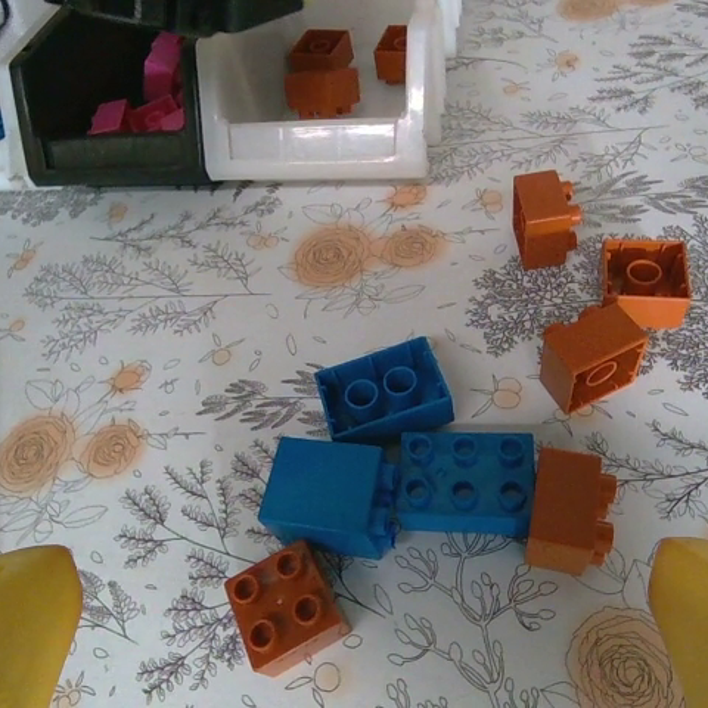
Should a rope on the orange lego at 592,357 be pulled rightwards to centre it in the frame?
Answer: no
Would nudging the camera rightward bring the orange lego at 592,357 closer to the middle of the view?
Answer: yes
